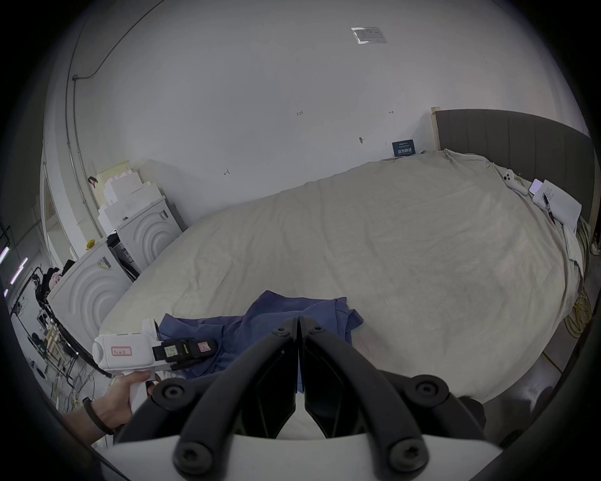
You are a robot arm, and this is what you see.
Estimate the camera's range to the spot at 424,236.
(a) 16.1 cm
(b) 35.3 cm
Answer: (b)
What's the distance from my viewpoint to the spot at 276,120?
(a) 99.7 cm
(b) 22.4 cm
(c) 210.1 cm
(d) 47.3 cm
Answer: (a)
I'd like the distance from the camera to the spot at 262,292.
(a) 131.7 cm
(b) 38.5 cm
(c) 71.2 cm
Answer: (b)
